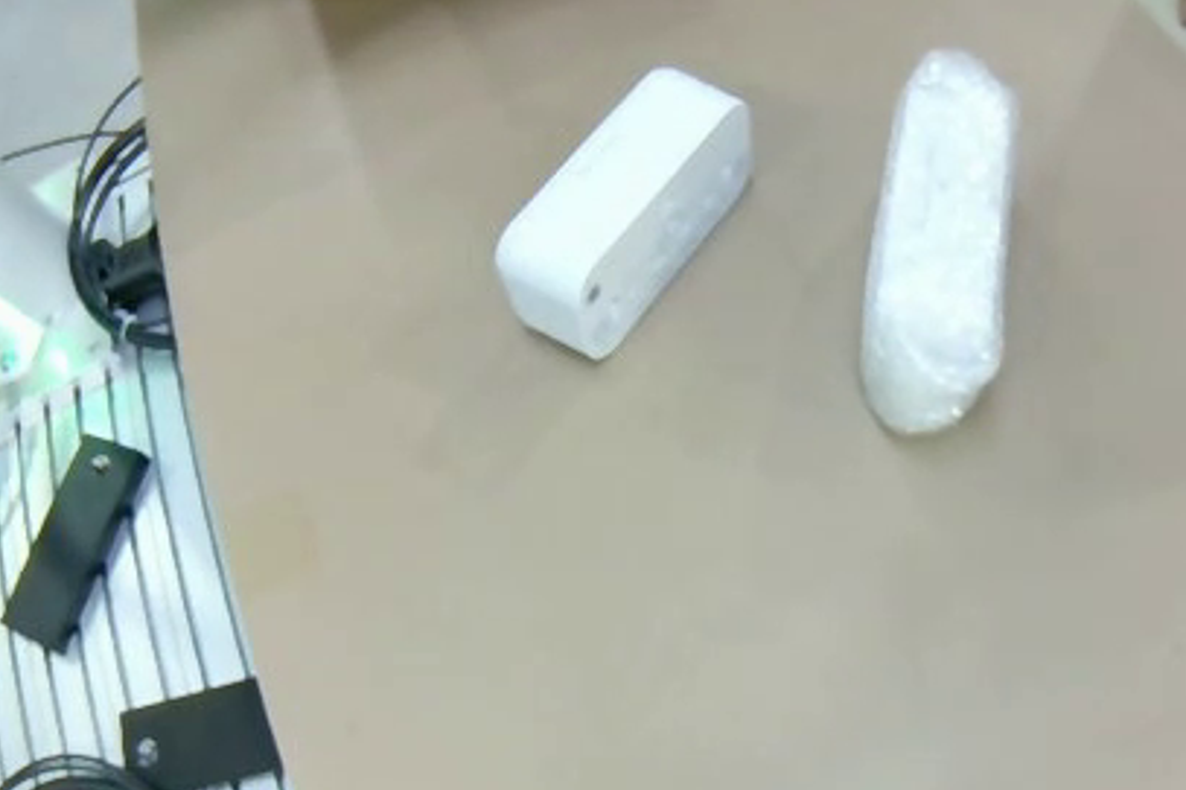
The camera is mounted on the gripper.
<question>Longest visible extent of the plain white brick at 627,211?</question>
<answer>approx. 14.3 centimeters</answer>
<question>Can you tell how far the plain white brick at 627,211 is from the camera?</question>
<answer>approx. 43.7 centimeters</answer>
